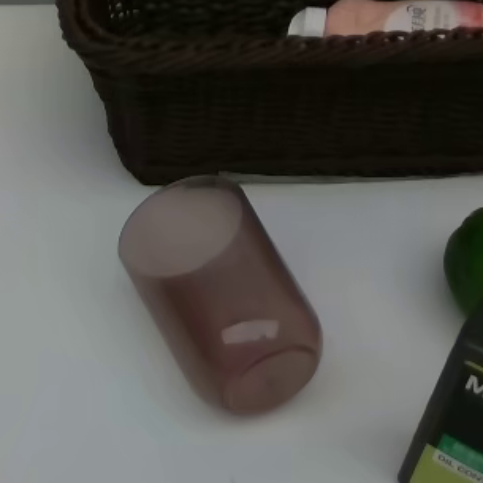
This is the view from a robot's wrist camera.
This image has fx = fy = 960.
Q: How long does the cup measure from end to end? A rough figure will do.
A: About 113 mm.
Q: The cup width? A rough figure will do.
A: About 61 mm.
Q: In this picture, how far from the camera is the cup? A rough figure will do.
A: About 405 mm.
